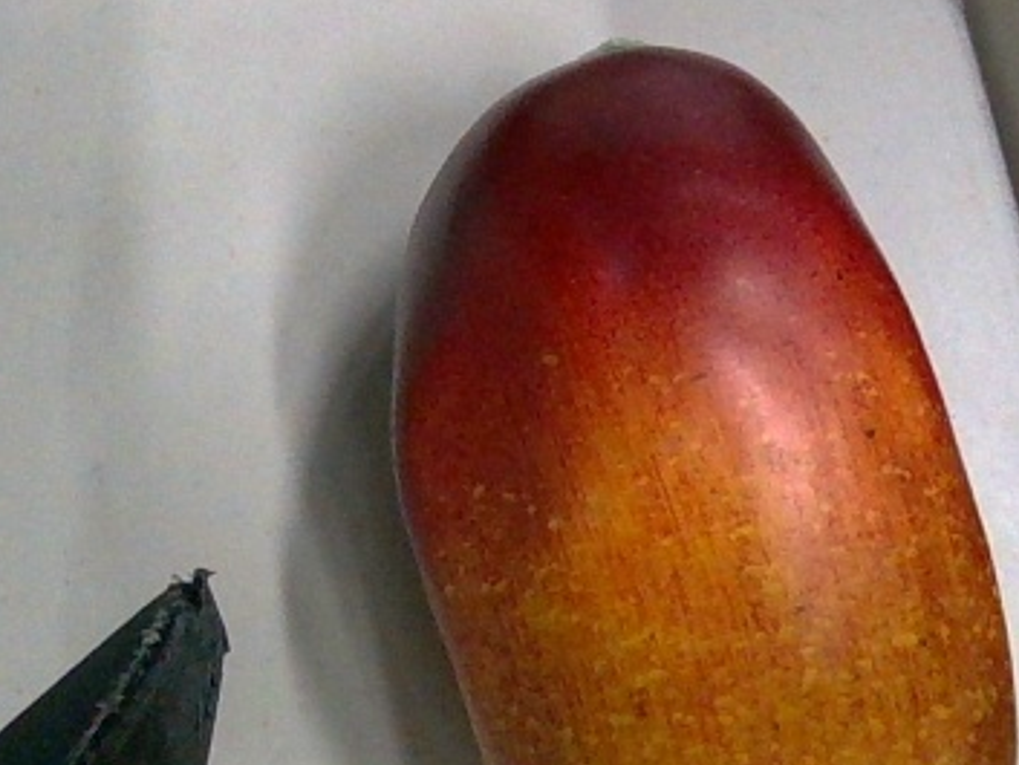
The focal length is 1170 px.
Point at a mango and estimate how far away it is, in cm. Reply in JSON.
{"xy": [697, 538], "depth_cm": 10.6}
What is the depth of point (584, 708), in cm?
10.5
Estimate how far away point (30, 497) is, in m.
0.17
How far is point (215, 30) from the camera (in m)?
0.19
